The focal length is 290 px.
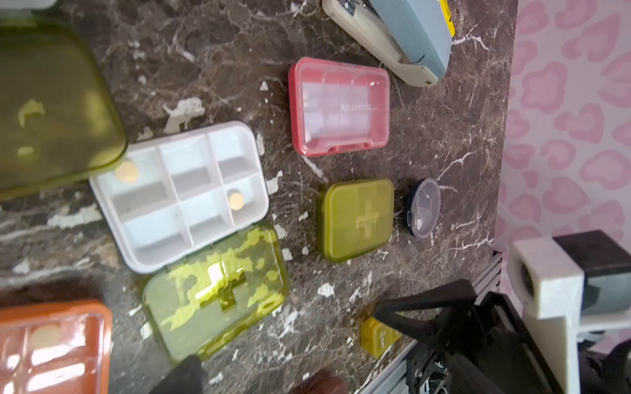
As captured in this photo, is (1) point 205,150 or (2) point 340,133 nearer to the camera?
(1) point 205,150

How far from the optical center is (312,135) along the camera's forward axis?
0.23m

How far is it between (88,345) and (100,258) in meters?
0.04

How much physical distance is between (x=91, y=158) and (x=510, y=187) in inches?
29.91

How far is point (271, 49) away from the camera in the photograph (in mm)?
217

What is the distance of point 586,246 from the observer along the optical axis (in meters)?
0.14

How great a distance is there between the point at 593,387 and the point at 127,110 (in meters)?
0.32

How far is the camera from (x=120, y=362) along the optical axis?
0.17 m

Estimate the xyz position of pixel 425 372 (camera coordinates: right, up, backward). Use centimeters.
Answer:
(17.5, -26.3, -44.5)

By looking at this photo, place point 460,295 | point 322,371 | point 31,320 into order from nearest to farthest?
point 31,320 → point 460,295 → point 322,371

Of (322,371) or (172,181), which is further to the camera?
(322,371)

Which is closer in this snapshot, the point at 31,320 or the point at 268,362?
the point at 31,320

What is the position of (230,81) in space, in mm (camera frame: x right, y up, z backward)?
(-57, 73, -200)

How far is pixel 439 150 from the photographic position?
16.05 inches

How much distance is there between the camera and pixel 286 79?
228 millimetres

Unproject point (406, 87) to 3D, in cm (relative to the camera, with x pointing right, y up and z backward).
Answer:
(10.6, 11.8, -33.5)

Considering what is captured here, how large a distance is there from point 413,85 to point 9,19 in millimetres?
319

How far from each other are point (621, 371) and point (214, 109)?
1.047 ft

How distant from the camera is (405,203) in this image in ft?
1.20

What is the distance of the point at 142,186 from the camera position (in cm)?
16.3

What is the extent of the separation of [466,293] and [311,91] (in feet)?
0.62

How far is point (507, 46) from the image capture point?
1.737 ft

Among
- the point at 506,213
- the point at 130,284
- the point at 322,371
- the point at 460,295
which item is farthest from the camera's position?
the point at 506,213
